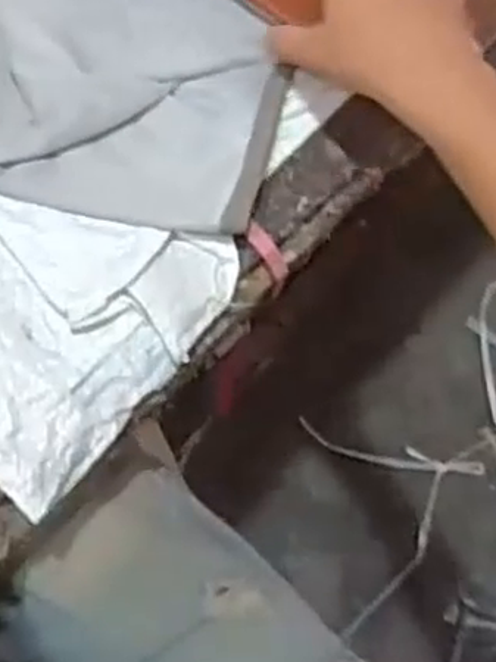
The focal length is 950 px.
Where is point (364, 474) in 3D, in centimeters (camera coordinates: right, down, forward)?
(15.7, 19.2, 138.2)

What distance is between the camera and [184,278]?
540 mm

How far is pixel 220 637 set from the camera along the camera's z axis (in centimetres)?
58.9

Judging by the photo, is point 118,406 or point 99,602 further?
point 99,602

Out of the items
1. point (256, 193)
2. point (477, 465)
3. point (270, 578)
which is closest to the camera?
point (256, 193)

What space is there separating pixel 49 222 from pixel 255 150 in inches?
5.12

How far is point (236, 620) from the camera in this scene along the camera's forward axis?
1.951 ft

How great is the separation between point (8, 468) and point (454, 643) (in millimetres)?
952

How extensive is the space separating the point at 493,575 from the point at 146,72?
981mm

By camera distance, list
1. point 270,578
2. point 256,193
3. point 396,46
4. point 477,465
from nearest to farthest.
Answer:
1. point 396,46
2. point 256,193
3. point 270,578
4. point 477,465

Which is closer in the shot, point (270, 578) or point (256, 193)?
point (256, 193)

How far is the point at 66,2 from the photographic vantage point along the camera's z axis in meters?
0.58

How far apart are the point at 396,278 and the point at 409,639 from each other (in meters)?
0.46

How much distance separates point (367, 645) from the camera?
1.29 m

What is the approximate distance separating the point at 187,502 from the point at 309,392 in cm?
72.1

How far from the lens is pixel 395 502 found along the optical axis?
1381 mm

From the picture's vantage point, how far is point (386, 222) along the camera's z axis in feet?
4.37

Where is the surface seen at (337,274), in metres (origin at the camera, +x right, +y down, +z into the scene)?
(0.121, -0.080, 1.319)

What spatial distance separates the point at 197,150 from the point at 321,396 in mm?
826

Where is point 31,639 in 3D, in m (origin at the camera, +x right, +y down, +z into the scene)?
(-0.133, 0.185, 0.603)

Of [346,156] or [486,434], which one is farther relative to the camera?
[486,434]

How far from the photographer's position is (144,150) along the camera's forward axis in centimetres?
55.7

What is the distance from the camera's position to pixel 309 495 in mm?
1312
